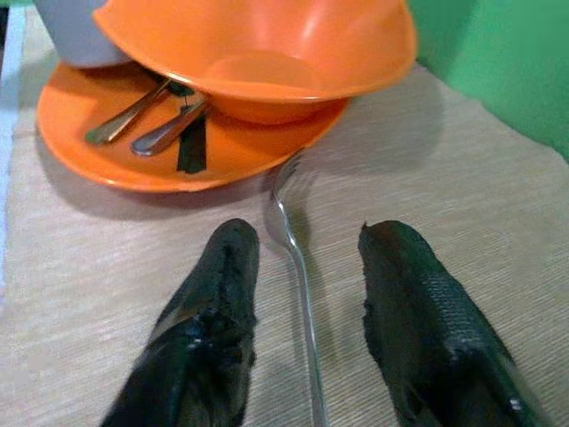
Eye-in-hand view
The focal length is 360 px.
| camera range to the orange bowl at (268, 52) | 0.265 metres |
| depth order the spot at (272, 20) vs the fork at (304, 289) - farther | the spot at (272, 20) |
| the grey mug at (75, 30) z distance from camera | 0.210 metres |
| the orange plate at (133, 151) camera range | 0.212 metres |
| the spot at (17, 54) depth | 0.300 metres |
